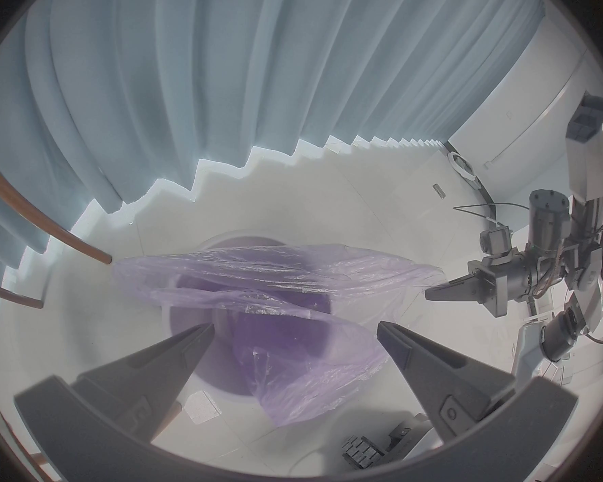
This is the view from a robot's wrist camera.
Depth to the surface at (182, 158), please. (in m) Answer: about 0.366 m
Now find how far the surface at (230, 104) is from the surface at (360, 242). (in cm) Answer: about 57.6 cm
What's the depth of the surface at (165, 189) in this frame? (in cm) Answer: about 46.1 cm
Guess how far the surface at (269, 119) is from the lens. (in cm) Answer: about 49.6 cm
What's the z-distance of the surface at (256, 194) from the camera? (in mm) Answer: about 555 mm
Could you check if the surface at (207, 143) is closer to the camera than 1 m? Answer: yes
